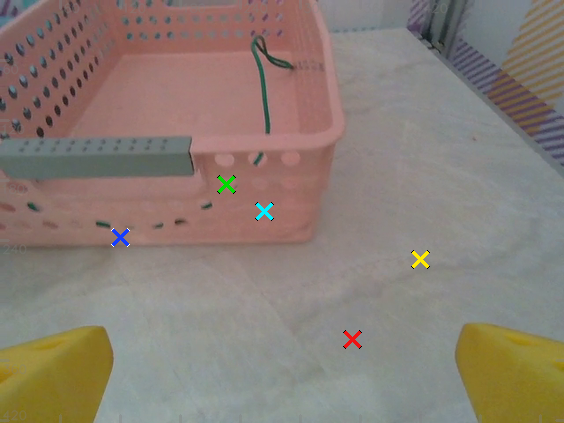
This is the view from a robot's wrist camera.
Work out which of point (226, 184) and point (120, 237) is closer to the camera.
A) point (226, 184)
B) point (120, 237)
A)
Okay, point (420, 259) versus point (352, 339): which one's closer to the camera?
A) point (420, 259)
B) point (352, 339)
B)
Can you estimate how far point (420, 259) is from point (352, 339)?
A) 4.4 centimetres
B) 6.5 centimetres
B)
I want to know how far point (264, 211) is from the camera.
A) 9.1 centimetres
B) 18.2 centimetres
B)
